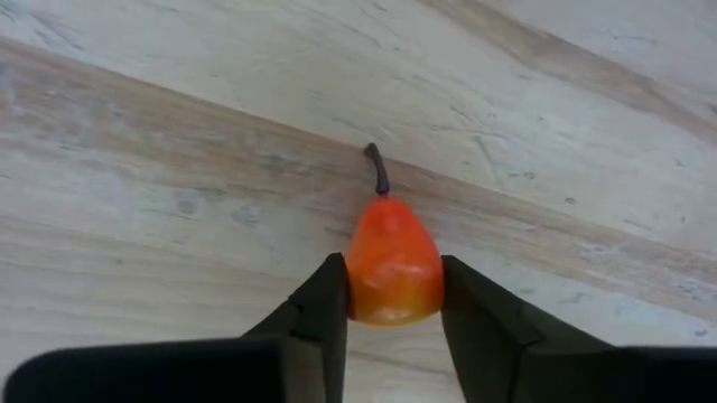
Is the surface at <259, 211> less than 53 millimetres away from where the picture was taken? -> No
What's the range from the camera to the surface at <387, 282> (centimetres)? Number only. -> 9.0
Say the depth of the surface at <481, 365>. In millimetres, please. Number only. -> 75
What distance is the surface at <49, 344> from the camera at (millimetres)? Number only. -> 114
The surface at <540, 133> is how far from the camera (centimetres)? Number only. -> 10.7
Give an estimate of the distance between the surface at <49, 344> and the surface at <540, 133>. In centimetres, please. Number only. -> 16.6
